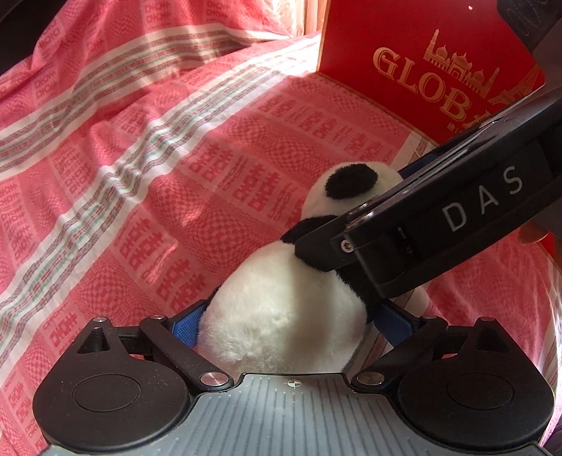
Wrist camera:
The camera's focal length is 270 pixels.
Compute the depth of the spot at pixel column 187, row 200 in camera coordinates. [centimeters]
22.6 centimeters or so.
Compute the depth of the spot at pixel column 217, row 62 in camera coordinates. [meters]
Roughly 0.344 meters.
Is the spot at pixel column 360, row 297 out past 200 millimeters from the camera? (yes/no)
No
